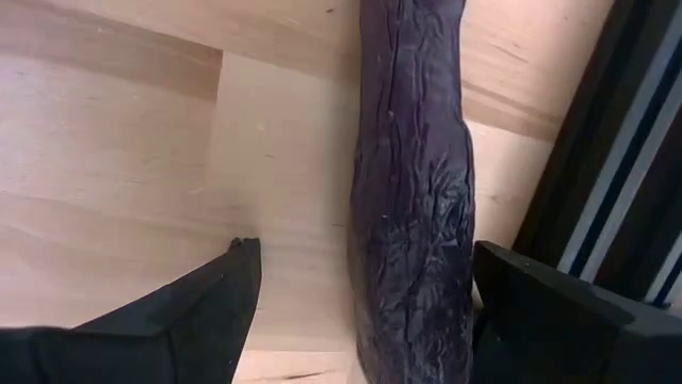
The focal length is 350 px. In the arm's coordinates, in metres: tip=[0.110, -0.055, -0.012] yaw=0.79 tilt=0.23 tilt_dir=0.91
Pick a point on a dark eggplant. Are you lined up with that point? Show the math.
Dark eggplant: at (410, 192)
Going straight down, the gripper lands at: (371, 252)
Error right in the image ≈ 0.004 m
Error up in the image ≈ 0.025 m
Image right, in the arm's axes = (cos(yaw), sin(yaw)) = (cos(0.79), sin(0.79)) = (0.704, 0.710)
Image up, in the arm's axes = (-sin(yaw), cos(yaw)) = (-0.710, 0.704)
Move = error right × image right + error up × image up = 0.004 × (0.704, 0.710) + 0.025 × (-0.710, 0.704) = (-0.015, 0.020) m
New position = tip + move = (0.110, -0.055) + (-0.015, 0.020) = (0.095, -0.035) m
Distance to move = √((-0.015)² + 0.020²) = 0.025 m
Lined up (within 0.02 m)? 0.025 ≥ 0.02, so no
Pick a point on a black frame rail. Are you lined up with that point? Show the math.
Black frame rail: at (612, 182)
Going straight down, the gripper lands at: (371, 252)
Error right in the image ≈ 0.091 m
Error up in the image ≈ 0.017 m
Image right, in the arm's axes = (cos(yaw), sin(yaw)) = (cos(0.79), sin(0.79)) = (0.704, 0.710)
Image up, in the arm's axes = (-sin(yaw), cos(yaw)) = (-0.710, 0.704)
Move = error right × image right + error up × image up = 0.091 × (0.704, 0.710) + 0.017 × (-0.710, 0.704) = (0.052, 0.077) m
New position = tip + move = (0.110, -0.055) + (0.052, 0.077) = (0.162, 0.022) m
Distance to move = √(0.052² + 0.077²) = 0.093 m
Lined up (within 0.02 m)? 0.093 ≥ 0.02, so no
